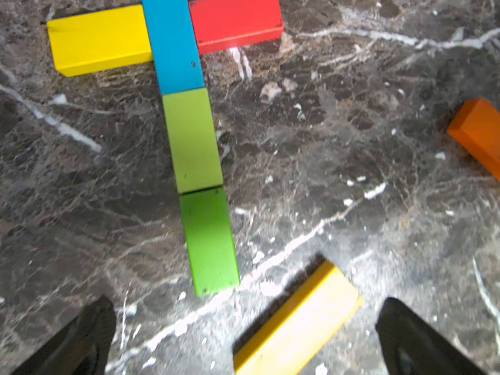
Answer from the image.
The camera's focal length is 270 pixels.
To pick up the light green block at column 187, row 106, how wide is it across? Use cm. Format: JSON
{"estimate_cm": 2.9}
